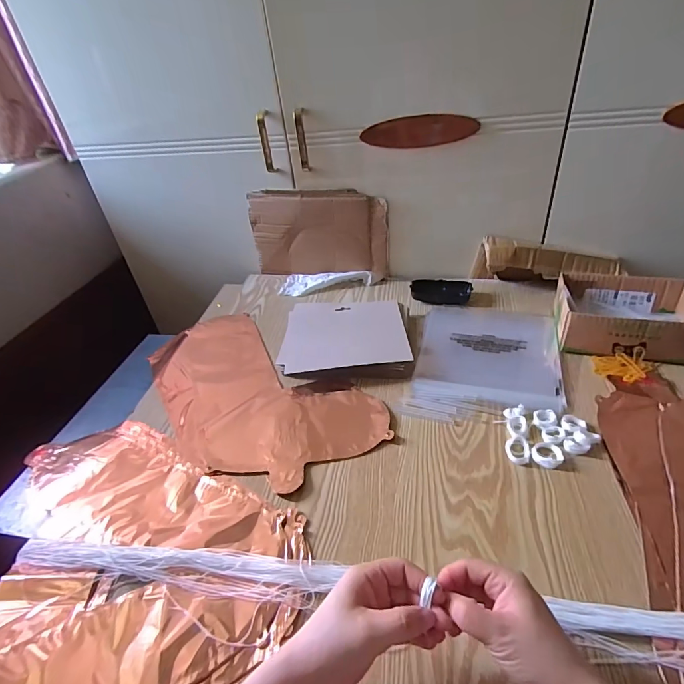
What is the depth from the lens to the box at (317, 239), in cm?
83.5
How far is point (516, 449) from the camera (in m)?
0.494
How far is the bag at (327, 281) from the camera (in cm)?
84.4
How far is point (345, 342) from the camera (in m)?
0.676
